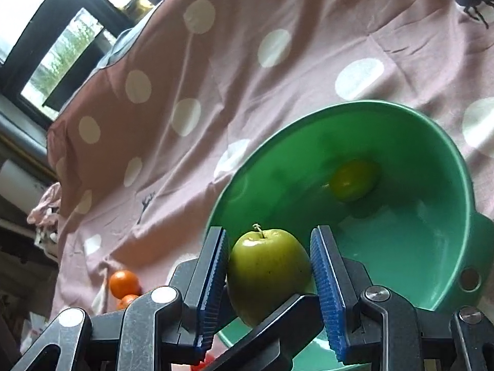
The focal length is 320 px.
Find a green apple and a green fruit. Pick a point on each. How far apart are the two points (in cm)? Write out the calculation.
Green apple: at (270, 266), depth ≈ 10.8 cm
Green fruit: at (352, 180), depth ≈ 26.8 cm
Gap across the image ≈ 7.4 cm
Depth gap = 26.8 - 10.8 = 16.0 cm
Straight-line distance = √(gap across the image² + depth gap²) = √(7.4² + 16.0²) = 17.6 cm
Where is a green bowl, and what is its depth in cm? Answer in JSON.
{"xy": [420, 238], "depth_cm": 22.1}
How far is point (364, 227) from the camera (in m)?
0.26
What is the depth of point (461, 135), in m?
0.25
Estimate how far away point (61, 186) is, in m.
0.71
